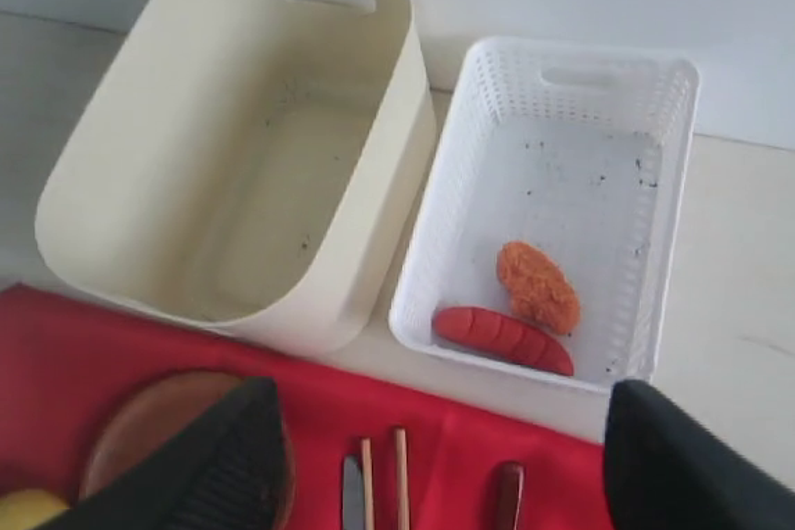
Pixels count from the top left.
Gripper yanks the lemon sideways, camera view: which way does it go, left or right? right
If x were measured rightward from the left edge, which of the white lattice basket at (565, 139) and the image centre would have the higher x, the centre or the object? the object
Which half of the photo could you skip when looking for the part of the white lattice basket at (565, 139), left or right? left
